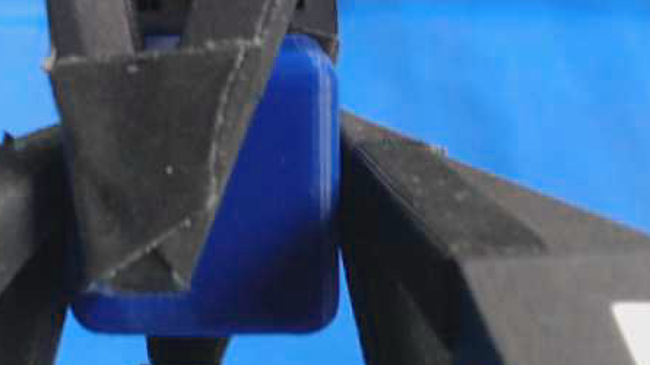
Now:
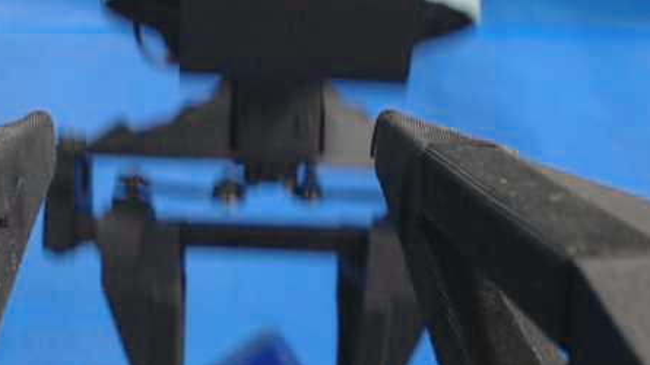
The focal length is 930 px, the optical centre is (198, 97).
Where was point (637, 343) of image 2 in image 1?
on the gripper
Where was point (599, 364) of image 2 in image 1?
on the gripper
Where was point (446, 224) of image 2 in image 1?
on the gripper
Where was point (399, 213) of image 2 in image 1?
on the gripper
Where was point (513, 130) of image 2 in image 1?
[487, 115]
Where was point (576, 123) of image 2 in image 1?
[552, 105]
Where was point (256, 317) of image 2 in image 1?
hidden
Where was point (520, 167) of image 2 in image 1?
on the gripper
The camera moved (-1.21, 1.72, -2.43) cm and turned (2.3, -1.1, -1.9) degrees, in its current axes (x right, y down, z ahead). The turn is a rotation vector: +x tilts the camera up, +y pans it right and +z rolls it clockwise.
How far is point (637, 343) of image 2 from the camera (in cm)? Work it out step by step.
Same point in image 1: it moves with the camera, so can't triangulate
Estimated depth ~ 8.6 cm
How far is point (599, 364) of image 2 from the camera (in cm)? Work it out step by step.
Same point in image 1: it moves with the camera, so can't triangulate
Estimated depth ~ 8.8 cm
